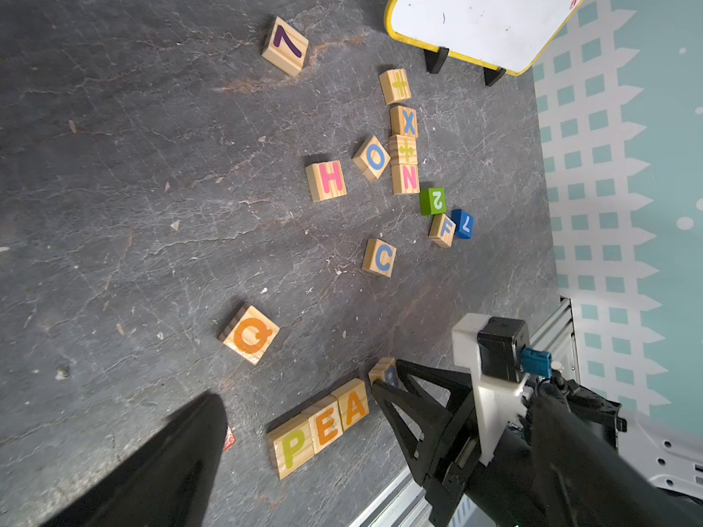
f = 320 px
Query: How much does the wrist need to advance for the fingertips to be even with the block at (288, 44)?
1) 235 millimeters
2) 482 millimeters
Result: 1)
Query: Relative to the gripper, is the block at (288, 44) on the left?
1) No
2) Yes
Result: 2)
Query: up/down in my cam frame to face the block at (288, 44)
1) down
2) up
Result: 2)
